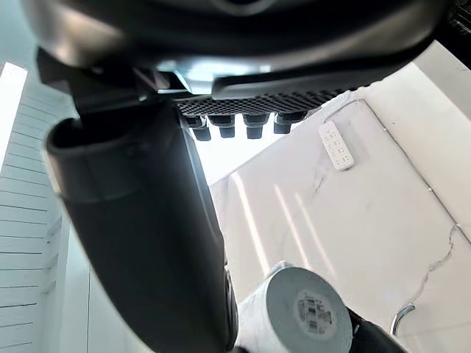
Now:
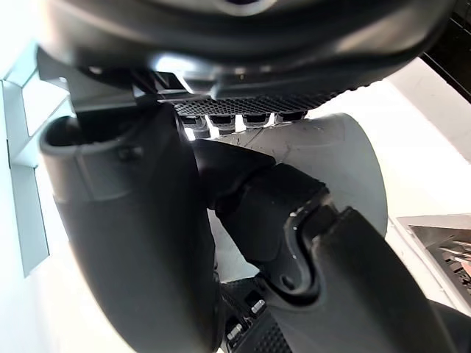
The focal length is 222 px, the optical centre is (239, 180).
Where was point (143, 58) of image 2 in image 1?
on the gripper
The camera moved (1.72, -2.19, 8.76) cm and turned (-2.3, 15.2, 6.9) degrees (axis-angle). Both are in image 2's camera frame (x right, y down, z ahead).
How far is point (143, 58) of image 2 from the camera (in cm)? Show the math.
In image 1: it moves with the camera, so can't triangulate
Estimated depth ≈ 4.7 cm
